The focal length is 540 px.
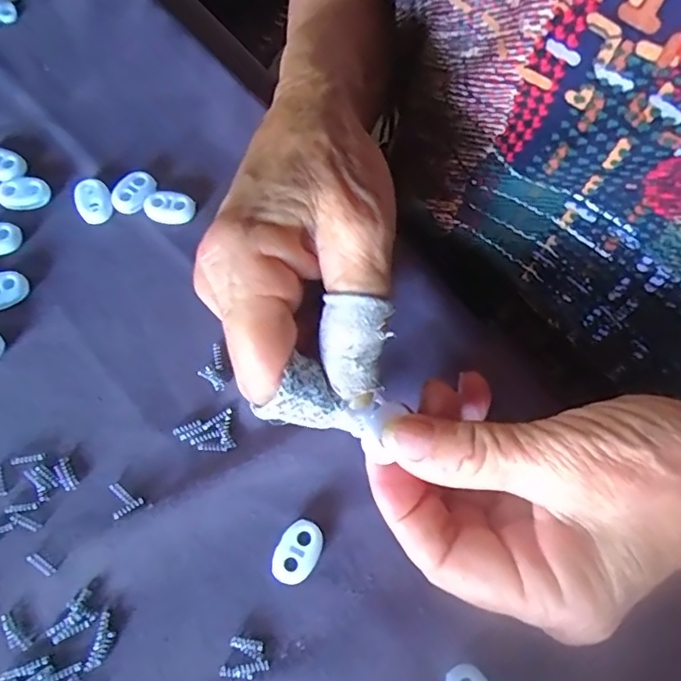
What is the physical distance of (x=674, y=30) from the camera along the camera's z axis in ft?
0.482

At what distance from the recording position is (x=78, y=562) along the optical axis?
198 mm

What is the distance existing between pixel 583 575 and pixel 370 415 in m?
0.077

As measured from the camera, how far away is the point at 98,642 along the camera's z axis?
0.620 feet

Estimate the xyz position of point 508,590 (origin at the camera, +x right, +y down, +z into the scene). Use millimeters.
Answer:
(49, 73, 157)

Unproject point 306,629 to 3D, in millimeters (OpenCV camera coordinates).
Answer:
(-12, 104, 195)

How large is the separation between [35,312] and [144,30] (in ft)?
0.532

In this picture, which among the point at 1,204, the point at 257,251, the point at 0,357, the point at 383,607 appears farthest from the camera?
the point at 1,204

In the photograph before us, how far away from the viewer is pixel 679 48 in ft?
0.489

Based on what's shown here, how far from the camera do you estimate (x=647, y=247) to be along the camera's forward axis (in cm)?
19.9

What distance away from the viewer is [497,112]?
0.685ft

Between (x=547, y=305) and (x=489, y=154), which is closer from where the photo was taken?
(x=489, y=154)

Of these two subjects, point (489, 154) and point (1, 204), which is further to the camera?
point (1, 204)

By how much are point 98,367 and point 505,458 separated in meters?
0.167

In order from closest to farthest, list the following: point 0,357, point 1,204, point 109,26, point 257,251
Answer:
1. point 257,251
2. point 0,357
3. point 1,204
4. point 109,26

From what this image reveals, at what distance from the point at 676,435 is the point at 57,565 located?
0.699ft

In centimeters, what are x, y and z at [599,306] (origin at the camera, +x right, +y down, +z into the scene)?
(11.0, -1.4, 22.7)

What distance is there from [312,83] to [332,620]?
19.3 cm

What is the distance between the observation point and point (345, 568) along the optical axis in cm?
20.3

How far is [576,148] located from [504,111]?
35mm

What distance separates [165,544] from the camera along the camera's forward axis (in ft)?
0.654

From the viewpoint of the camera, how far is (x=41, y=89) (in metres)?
0.272

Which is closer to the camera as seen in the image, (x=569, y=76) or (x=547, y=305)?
(x=569, y=76)
